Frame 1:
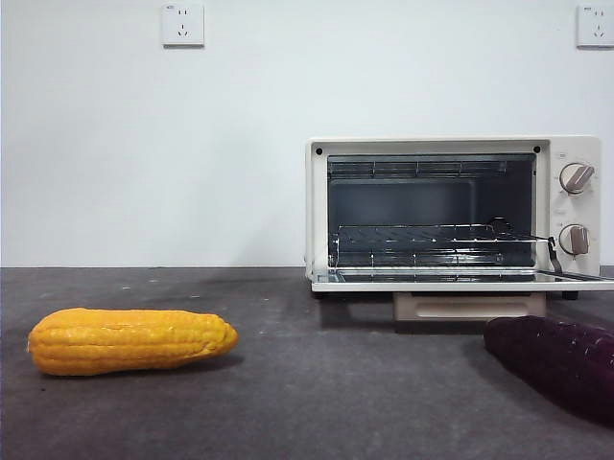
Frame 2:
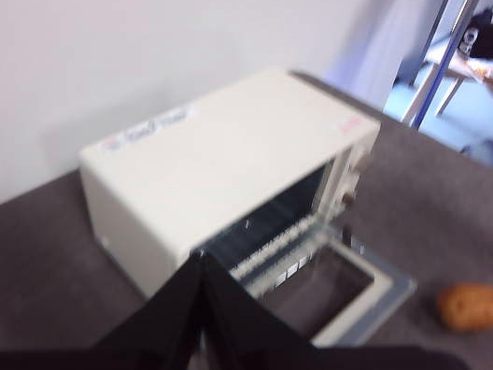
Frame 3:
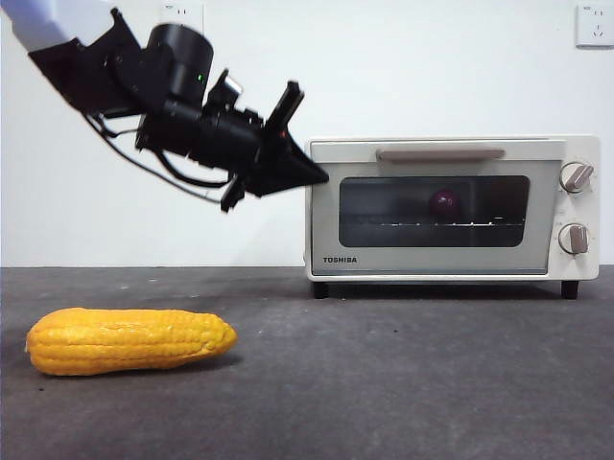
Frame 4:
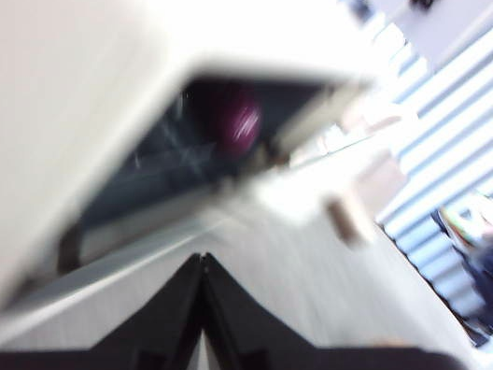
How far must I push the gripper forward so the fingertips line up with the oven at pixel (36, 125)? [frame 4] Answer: About 1.6 cm along the axis.
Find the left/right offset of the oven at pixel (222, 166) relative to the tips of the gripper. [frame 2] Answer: 2.5 cm to the right.
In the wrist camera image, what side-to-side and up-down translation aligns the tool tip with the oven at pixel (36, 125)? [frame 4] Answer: Move 4.9 cm to the left and 4.3 cm up.
